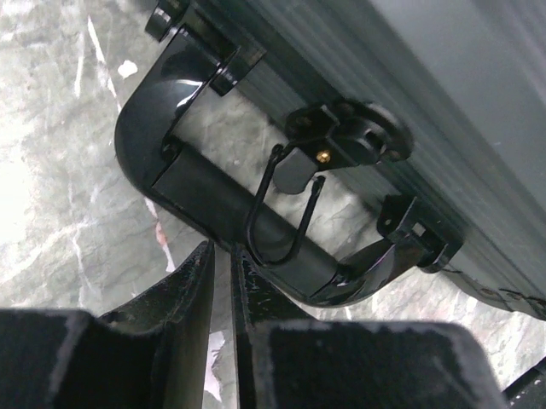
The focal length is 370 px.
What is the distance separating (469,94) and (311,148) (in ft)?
0.192

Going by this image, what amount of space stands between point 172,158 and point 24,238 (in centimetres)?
6.4

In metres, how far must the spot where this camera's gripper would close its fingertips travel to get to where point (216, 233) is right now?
0.007

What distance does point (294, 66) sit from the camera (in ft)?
0.406

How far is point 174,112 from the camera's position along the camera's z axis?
12.5 centimetres

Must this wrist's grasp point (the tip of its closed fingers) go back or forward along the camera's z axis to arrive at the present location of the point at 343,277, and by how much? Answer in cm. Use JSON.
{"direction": "forward", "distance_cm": 2.3}

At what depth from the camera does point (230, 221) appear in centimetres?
14.7

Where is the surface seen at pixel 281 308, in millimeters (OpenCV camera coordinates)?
(2, 23, 82)

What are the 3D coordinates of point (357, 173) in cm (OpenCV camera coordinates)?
(3.7, -1.4, 16.7)

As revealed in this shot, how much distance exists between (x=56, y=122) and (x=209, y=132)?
6.2 centimetres

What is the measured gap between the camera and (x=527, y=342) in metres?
0.280

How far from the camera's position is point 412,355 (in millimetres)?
33

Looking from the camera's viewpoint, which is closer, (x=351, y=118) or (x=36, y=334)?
(x=36, y=334)

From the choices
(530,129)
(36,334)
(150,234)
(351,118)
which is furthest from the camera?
(150,234)

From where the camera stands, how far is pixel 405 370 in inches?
1.26

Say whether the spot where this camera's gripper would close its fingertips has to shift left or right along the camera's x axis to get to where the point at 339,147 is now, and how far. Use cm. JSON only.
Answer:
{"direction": "right", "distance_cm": 4.4}

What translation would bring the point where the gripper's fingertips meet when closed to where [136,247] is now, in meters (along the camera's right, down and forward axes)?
(-0.036, 0.000, 0.001)

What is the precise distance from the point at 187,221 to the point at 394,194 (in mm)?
91

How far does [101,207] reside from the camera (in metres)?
0.142

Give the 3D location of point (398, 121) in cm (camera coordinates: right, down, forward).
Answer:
(3.9, -2.6, 12.0)

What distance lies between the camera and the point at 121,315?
0.073m

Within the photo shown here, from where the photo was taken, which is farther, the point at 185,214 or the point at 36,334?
the point at 185,214

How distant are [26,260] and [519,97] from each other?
0.165m

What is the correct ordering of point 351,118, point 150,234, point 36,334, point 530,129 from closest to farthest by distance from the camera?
point 36,334 → point 530,129 → point 351,118 → point 150,234

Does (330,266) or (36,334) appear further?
(330,266)

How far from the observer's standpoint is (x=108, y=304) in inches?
5.68

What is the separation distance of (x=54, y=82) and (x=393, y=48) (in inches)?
4.71
